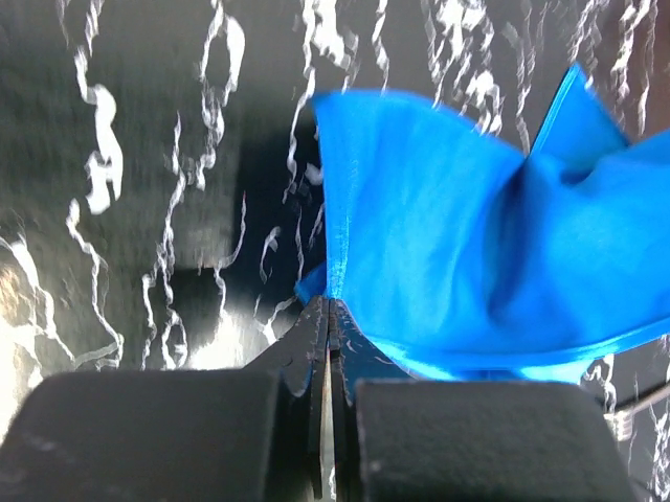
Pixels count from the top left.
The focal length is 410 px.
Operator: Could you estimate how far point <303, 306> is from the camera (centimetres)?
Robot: 23.2 cm
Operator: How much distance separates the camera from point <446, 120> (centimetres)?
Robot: 26.3 cm
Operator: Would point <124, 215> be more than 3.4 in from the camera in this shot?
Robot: yes
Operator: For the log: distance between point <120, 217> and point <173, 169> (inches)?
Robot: 1.3 in
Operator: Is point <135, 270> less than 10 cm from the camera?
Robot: no
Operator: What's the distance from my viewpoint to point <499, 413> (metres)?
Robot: 0.033 m
